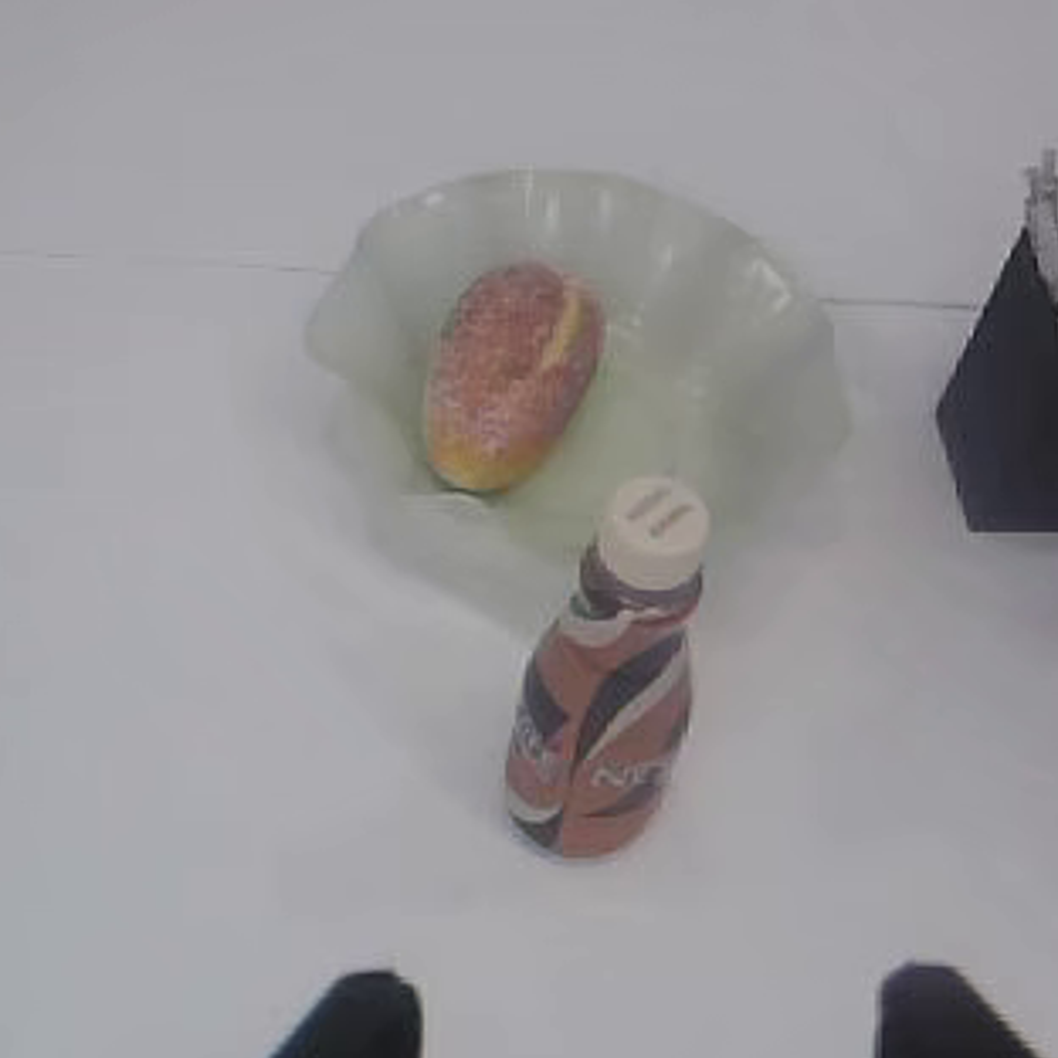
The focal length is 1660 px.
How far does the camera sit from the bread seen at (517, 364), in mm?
656
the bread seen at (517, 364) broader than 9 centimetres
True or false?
false
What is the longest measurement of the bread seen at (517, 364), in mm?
95
